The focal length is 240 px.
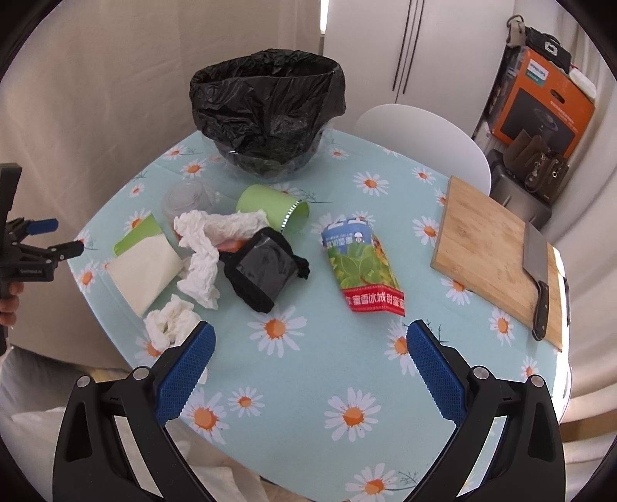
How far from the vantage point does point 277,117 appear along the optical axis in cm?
26.0

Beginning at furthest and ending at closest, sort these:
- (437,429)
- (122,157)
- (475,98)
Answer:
1. (475,98)
2. (122,157)
3. (437,429)

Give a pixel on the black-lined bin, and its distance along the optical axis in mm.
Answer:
(266,112), 249 mm

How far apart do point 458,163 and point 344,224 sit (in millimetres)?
417

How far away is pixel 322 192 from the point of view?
37.7 cm

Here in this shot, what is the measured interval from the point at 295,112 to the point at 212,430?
0.39 metres

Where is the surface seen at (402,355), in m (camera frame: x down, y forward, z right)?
(0.114, 0.245, 0.110)

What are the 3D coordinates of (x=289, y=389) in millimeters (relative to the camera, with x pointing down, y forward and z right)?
(140, 222, -19)

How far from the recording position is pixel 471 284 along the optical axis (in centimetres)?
28.3

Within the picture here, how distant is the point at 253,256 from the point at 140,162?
637 millimetres

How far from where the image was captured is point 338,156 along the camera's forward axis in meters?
0.44

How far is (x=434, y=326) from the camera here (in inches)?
10.33

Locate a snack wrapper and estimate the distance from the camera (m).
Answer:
[363,270], 0.257 m

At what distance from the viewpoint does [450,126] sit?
18.02 inches

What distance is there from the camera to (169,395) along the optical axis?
6.3 centimetres

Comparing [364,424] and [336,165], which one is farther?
[336,165]

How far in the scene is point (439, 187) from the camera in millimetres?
409

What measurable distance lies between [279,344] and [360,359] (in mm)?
92

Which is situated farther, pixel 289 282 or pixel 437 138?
pixel 437 138
